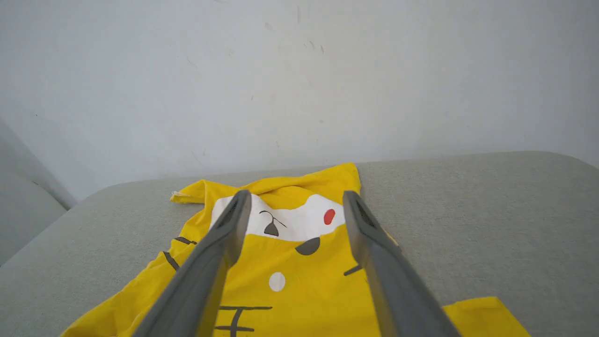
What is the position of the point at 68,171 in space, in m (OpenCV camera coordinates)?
(-0.869, 0.014, 0.842)

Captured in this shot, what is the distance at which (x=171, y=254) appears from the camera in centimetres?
30.6

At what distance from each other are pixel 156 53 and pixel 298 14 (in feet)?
1.127

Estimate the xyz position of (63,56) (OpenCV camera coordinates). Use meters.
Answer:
(-0.613, -0.290, 0.571)

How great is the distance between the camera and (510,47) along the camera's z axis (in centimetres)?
39.6

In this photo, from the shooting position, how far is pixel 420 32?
1.349ft

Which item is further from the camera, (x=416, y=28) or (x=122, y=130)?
(x=122, y=130)

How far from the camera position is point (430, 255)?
242 mm

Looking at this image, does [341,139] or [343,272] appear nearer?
[343,272]

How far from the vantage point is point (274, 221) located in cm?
31.0

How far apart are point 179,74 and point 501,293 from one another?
668mm

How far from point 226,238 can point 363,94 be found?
48.1 cm

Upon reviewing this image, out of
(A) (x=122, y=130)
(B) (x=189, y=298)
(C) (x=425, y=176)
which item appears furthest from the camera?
(A) (x=122, y=130)

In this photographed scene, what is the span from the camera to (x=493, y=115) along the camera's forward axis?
18.33 inches

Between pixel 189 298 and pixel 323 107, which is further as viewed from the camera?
pixel 323 107

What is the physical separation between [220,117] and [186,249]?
37.6 cm

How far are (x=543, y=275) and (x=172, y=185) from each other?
59.8cm

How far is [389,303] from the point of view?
2.54 inches

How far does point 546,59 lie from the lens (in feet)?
1.291

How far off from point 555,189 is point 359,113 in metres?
0.341

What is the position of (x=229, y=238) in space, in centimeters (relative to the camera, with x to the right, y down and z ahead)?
(-2.4, 2.4, 7.9)

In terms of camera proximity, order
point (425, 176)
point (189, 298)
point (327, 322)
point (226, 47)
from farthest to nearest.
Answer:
point (226, 47) > point (425, 176) > point (327, 322) > point (189, 298)

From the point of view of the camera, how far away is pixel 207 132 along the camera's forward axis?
2.050 feet
